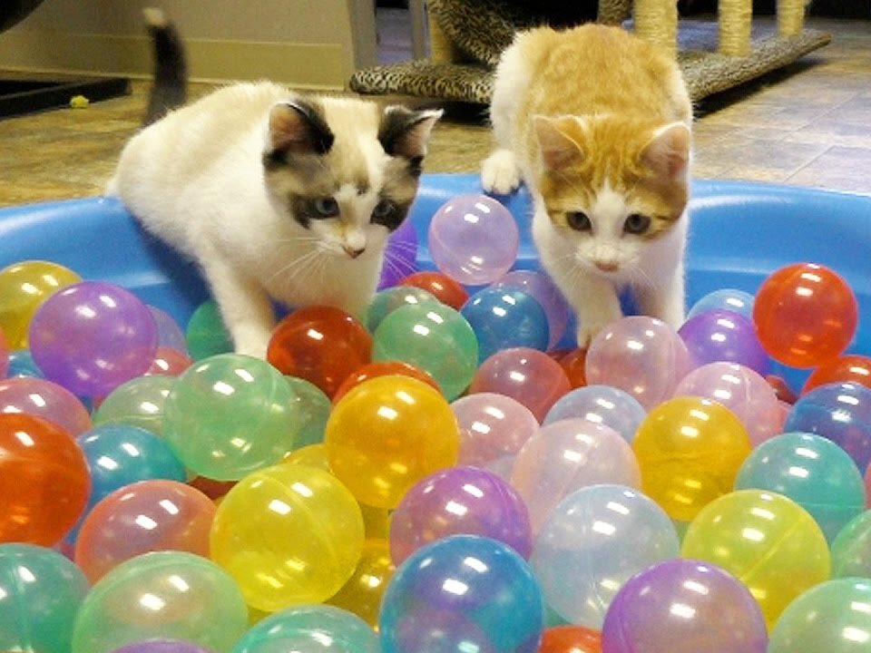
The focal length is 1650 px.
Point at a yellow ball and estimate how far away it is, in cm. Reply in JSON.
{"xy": [762, 546], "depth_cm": 72.2}
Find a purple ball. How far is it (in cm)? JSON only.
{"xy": [460, 511], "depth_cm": 73.6}
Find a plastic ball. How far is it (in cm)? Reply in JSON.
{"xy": [855, 622], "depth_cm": 65.1}
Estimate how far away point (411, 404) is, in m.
0.802
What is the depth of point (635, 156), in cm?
93.7
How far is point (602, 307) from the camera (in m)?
1.015
